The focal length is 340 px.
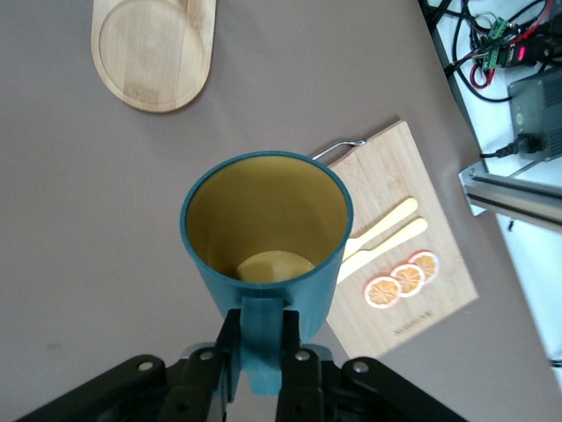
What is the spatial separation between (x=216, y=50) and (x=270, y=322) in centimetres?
39.2

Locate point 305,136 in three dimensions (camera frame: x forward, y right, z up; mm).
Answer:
(474, 34, 104)

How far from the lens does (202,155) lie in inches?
18.09

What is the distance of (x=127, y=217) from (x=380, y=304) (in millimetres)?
399

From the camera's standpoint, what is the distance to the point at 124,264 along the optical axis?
47.9 cm

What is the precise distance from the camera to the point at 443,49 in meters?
0.48

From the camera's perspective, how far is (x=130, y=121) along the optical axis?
0.43 meters

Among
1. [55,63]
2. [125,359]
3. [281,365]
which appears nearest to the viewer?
[281,365]

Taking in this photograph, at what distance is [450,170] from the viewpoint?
51.8 cm

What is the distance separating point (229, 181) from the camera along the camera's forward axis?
0.18 m

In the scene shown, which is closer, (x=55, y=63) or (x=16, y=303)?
(x=55, y=63)

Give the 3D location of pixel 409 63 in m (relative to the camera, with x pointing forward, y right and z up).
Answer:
(0.471, 0.178, 0.204)

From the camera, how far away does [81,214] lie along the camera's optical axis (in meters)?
0.45

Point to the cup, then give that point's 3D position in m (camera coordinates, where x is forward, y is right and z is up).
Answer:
[266, 237], at (0.222, -0.009, -0.017)

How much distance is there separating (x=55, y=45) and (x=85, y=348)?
410 mm

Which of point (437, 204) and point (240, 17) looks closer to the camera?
point (240, 17)

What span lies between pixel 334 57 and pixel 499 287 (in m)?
0.48

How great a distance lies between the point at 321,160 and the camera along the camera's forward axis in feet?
1.58
